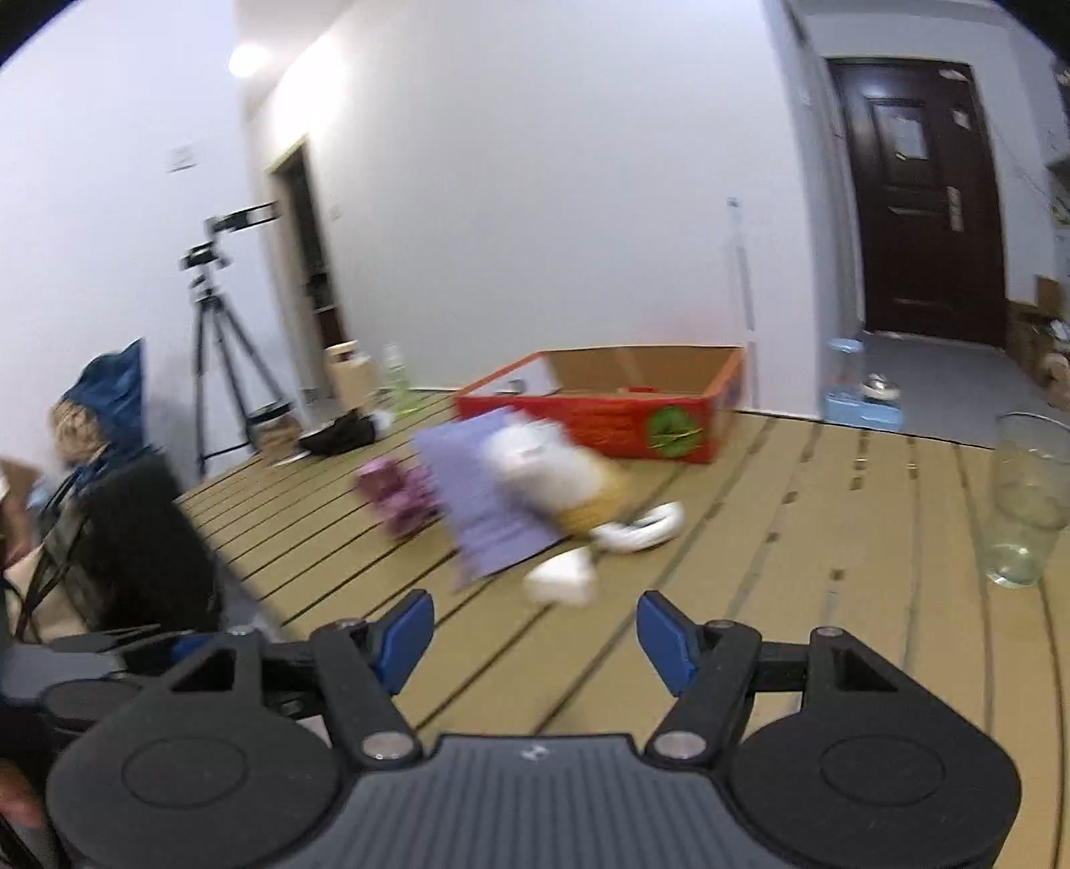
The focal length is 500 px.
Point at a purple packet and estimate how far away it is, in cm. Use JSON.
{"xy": [485, 495], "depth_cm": 39.8}
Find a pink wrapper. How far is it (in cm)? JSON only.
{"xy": [395, 499], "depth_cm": 44.0}
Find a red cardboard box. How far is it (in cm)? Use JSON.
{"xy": [602, 422], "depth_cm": 51.1}
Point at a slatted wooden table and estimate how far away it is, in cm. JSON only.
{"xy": [803, 569], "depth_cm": 30.9}
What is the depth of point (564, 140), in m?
1.572
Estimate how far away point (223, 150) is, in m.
1.099
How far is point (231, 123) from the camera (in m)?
1.083
